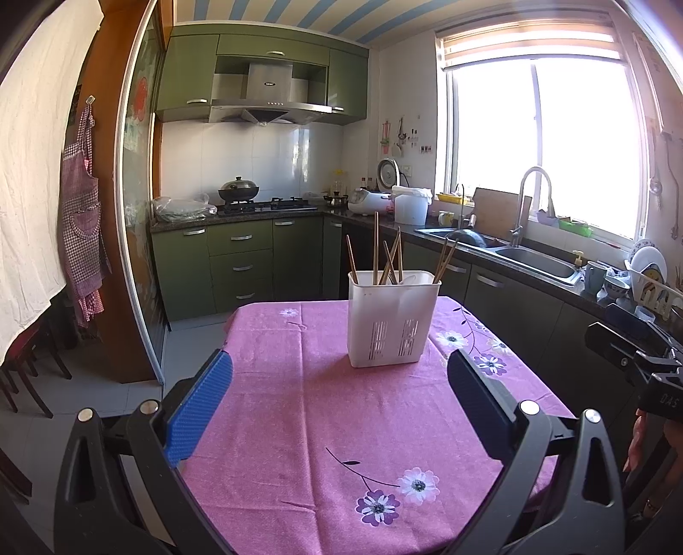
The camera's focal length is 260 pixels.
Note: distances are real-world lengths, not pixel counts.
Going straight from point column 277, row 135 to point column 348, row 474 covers 2.44 m.
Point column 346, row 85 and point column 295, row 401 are 2.34 m apart.
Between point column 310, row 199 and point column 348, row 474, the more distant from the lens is point column 310, row 199.
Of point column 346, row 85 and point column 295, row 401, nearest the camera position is point column 295, row 401.
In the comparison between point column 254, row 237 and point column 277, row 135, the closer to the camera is point column 254, row 237.
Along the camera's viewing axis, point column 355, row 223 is 1.58 m out.
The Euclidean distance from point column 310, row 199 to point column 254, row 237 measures 0.83 m.
